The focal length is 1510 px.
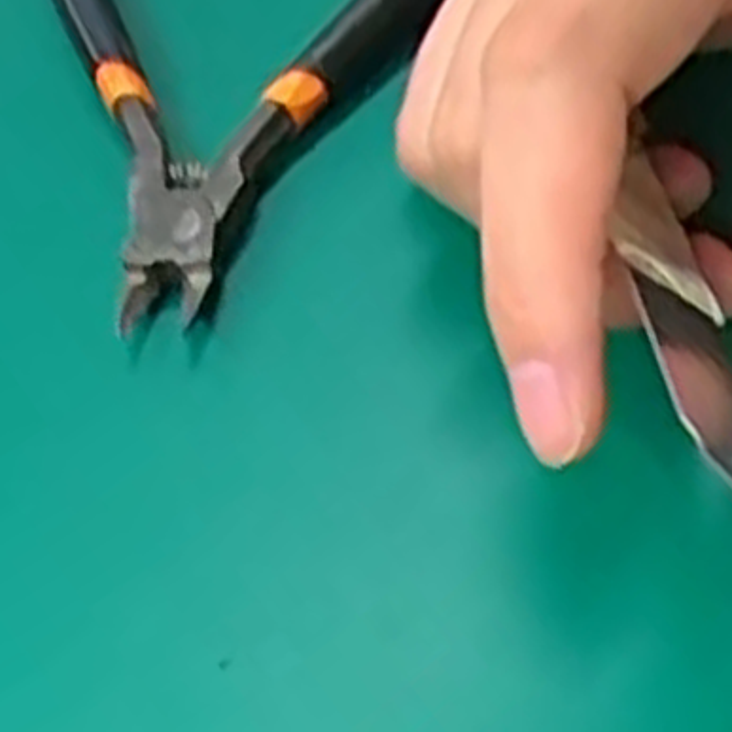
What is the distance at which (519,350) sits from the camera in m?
0.173

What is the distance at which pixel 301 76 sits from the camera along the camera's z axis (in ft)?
0.783

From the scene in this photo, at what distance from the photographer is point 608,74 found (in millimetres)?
169

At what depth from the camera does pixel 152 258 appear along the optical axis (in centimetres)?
22.6

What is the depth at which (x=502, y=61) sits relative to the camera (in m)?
0.174

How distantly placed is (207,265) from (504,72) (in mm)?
67

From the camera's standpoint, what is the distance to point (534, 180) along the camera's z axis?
169 millimetres

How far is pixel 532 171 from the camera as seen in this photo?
6.67 inches

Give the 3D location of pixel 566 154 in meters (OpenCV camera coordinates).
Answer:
(0.022, -0.023, 0.168)

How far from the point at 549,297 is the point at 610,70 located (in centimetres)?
2.6

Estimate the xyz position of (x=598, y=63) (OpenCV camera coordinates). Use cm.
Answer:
(2.6, -3.3, 16.8)

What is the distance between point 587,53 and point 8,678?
0.930 ft

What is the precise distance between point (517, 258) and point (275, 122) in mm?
77

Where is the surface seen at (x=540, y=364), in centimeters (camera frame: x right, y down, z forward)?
(2.0, 0.0, 17.2)

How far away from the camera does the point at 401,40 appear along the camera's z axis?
0.252m

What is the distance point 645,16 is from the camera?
6.76 inches
